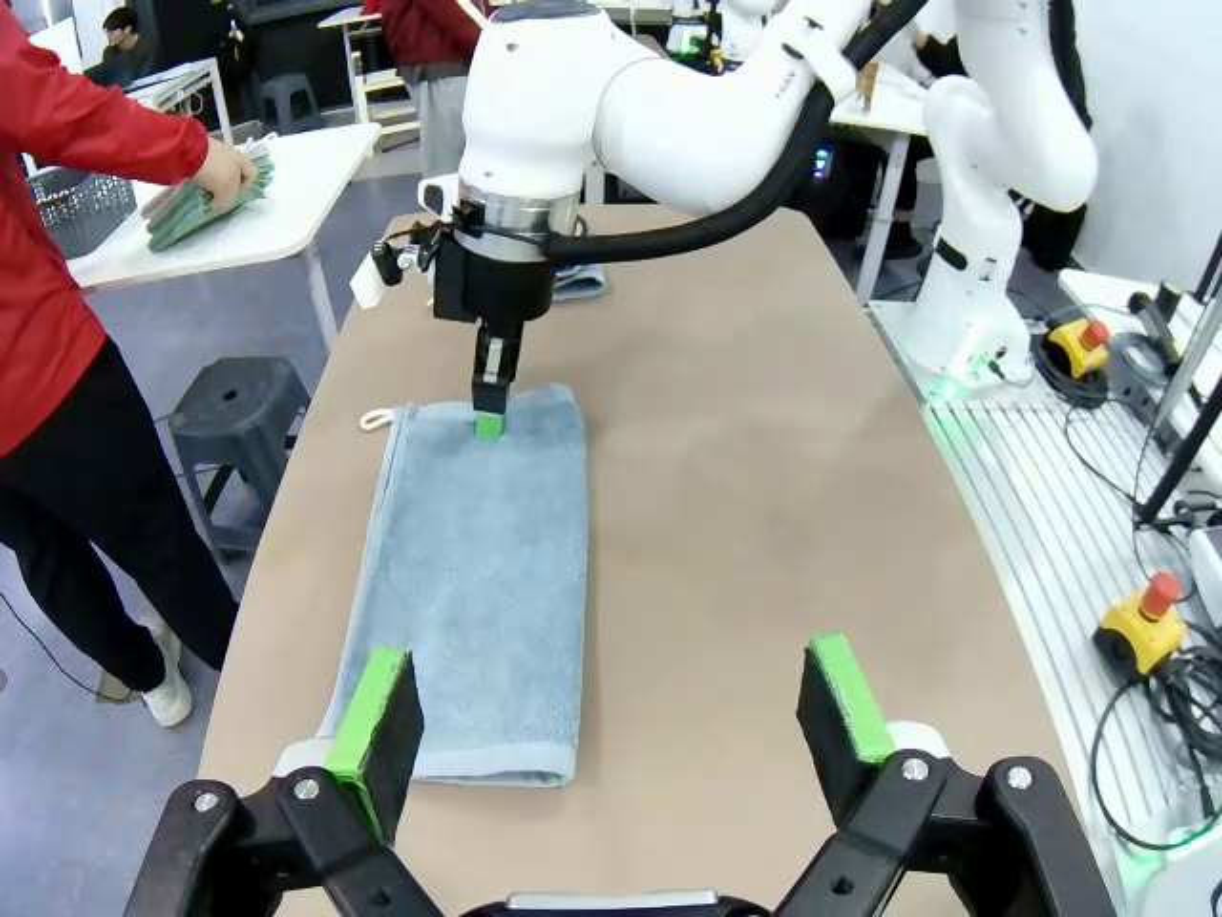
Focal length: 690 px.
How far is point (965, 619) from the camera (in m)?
0.472
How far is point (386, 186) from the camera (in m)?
3.110
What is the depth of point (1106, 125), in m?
2.349
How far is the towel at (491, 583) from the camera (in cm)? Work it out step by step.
True size ≈ 17.1 cm
Edges: (358, 576), (585, 589)
Size in the image = √((585 - 358)² + (589 - 576)²) = 227 px
Distance from the camera = focal length · true size / size in the image = 690 · 17.1 / 227 = 52.0 cm
